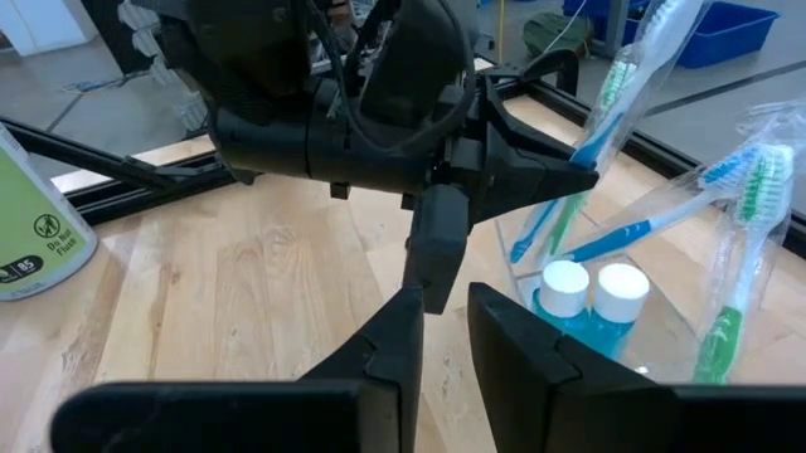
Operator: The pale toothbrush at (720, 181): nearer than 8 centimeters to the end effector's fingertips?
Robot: Nope.
